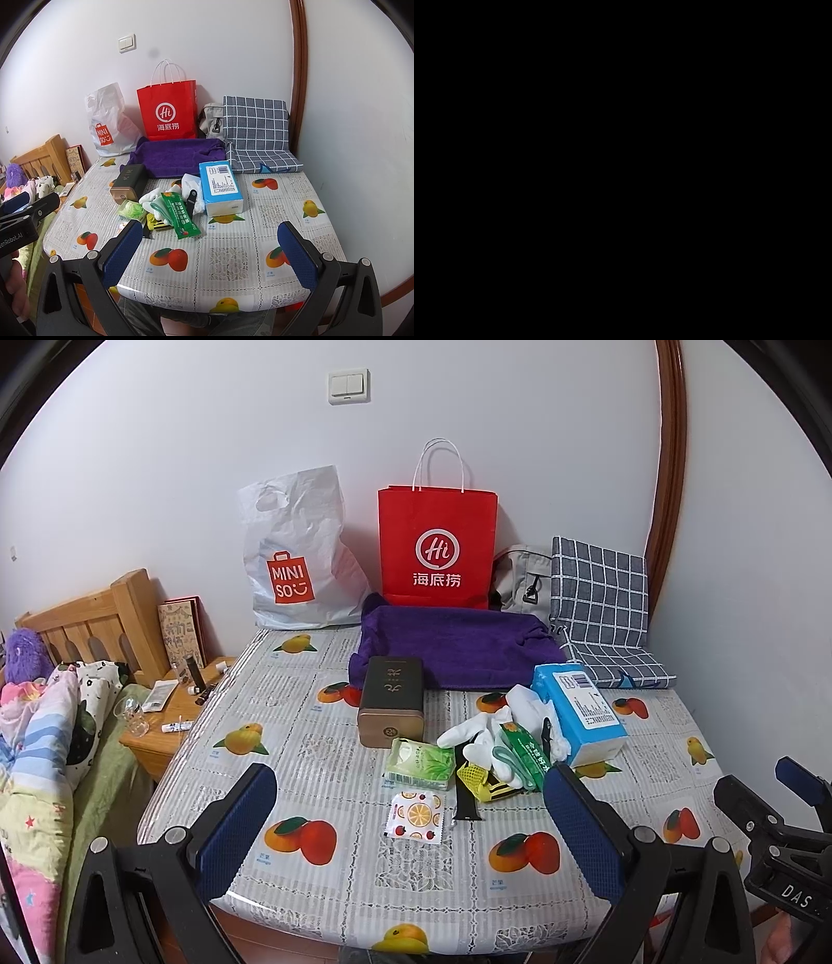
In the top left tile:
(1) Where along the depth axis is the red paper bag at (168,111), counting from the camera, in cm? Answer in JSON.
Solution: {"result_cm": 59.2}
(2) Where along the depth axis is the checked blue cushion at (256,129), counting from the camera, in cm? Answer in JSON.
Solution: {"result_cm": 57.8}
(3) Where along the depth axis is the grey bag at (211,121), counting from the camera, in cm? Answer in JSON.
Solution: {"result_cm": 64.1}
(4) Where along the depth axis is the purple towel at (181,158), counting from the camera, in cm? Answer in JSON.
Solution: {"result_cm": 59.5}
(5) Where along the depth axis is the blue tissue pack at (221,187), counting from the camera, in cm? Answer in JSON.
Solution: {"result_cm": 38.3}
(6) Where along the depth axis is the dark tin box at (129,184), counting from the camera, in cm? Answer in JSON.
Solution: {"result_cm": 39.5}
